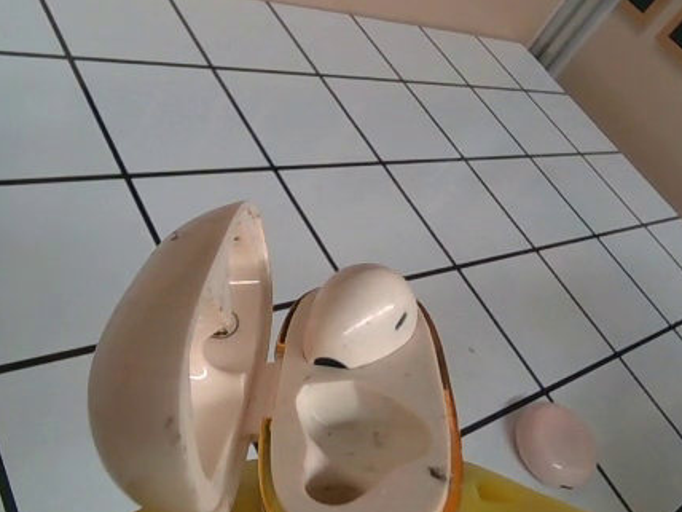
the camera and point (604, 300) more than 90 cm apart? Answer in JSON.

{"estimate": false}

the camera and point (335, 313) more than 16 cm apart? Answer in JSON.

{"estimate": false}

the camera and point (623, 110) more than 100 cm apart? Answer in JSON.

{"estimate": false}

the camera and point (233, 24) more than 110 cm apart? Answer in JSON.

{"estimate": false}

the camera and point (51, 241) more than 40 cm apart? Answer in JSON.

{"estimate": false}

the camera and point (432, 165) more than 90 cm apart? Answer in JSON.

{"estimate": false}

